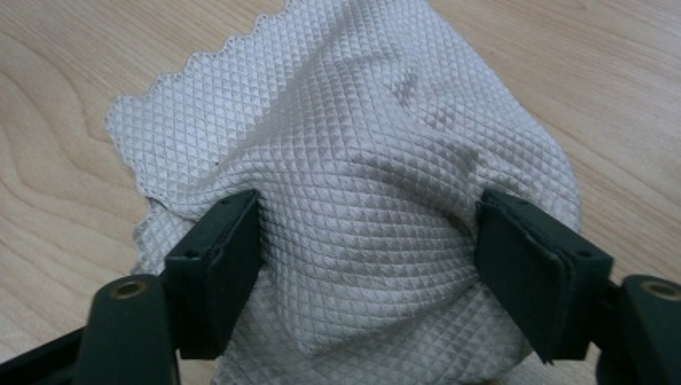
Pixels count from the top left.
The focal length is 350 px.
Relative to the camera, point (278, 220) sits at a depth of 81 millimetres.
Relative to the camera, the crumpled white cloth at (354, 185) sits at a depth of 73 millimetres.
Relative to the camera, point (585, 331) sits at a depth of 63 millimetres.
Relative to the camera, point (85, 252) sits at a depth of 104 millimetres.
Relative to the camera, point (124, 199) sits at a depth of 110 millimetres.
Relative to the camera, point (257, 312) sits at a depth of 83 millimetres.
